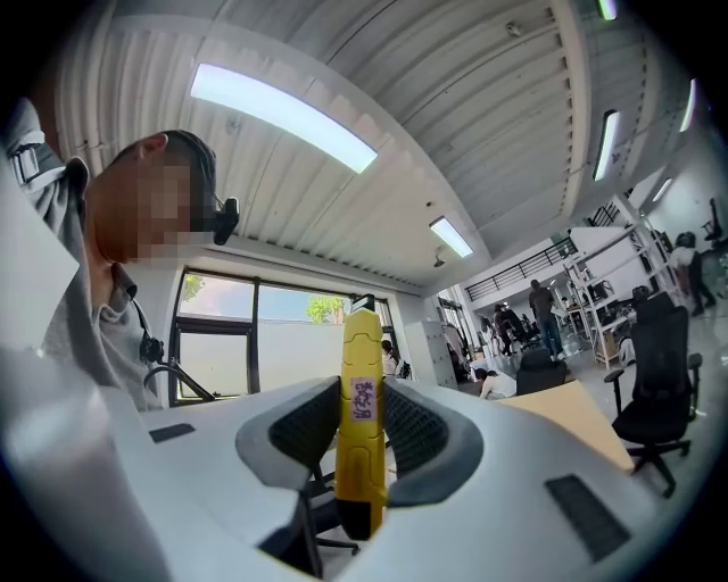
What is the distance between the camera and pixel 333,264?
2.72m
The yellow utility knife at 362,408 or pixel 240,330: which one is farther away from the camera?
pixel 240,330
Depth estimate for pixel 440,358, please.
3.12m
